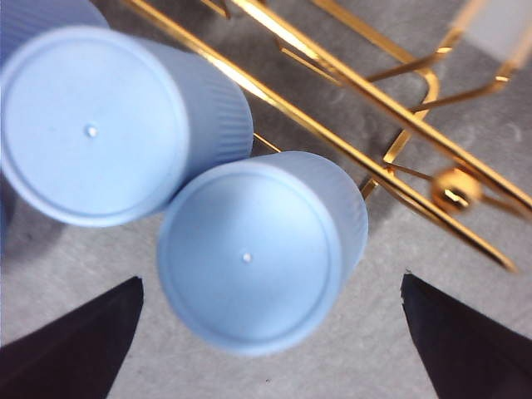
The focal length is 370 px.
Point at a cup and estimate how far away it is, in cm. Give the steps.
Position in the image: (263, 237)
Opposite edges: (176, 196), (339, 293)
Span in the image = sqrt((339 - 176)**2 + (293 - 196)**2) = 190 px
Physical span ~ 5.8 cm
Distance from the camera = focal length * physical span / span in the image = 370 * 5.8 / 190 = 11.3 cm
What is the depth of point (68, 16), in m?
0.177
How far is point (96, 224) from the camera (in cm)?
11.3
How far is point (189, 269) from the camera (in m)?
0.118
